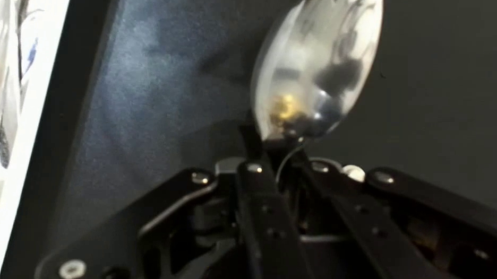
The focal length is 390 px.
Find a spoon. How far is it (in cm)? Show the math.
Pixel: (319, 48)
Endpoints: (269, 31), (368, 73)
Apparent span = sqrt((368 - 269)**2 + (73 - 31)**2) = 108 px
Physical span ~ 4.2 cm
Distance = focal length * physical span / apparent span = 390 * 4.2 / 108 = 15.2 cm
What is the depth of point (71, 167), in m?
0.228
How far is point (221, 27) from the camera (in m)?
0.216
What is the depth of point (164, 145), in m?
0.226
